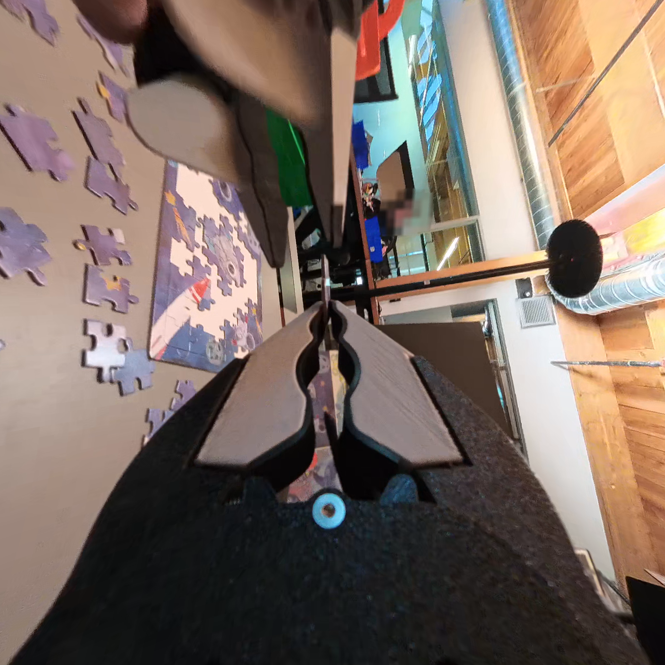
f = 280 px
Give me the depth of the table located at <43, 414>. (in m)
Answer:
0.151
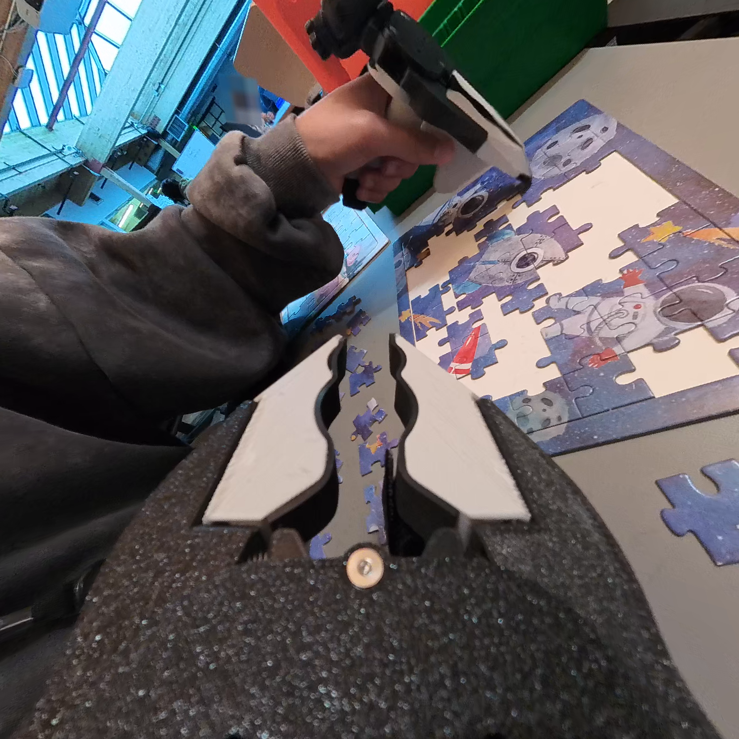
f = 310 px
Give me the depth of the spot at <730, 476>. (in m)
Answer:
0.121
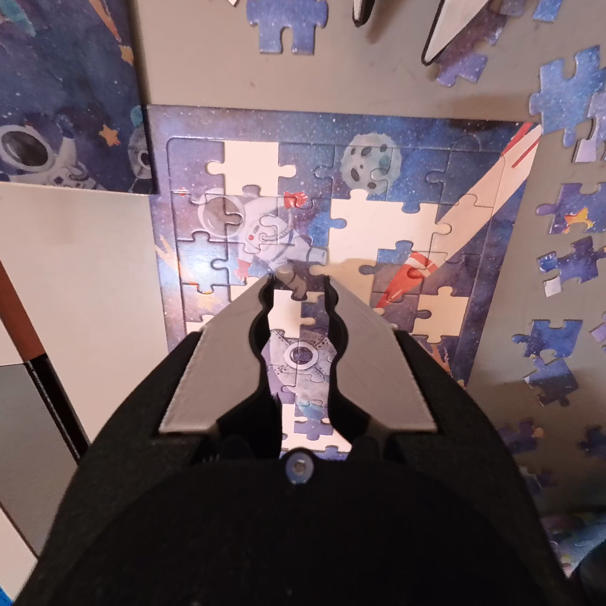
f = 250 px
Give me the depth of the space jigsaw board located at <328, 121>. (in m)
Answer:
0.136
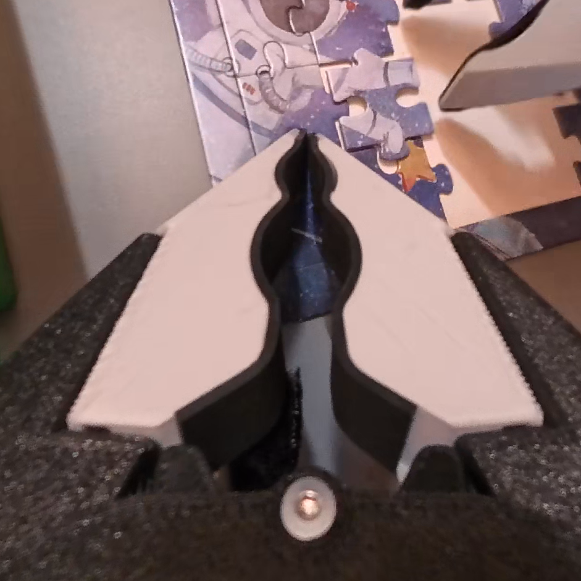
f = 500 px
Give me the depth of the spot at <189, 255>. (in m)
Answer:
0.091
